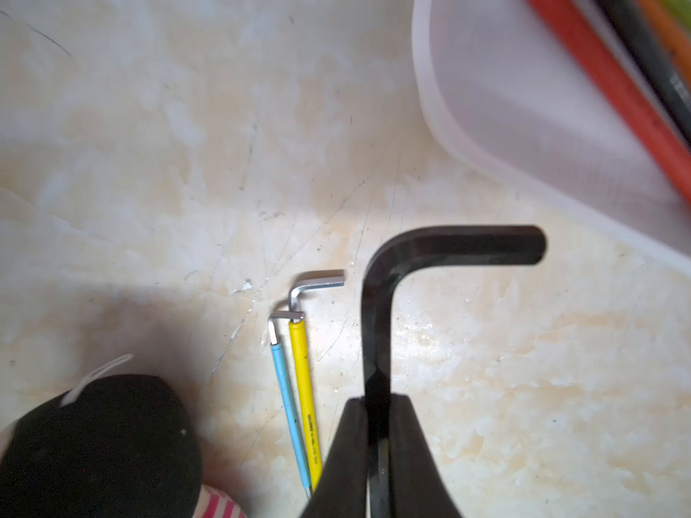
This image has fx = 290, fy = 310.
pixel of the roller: Not visible.
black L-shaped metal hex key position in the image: <452, 246>
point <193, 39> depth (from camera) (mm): 165
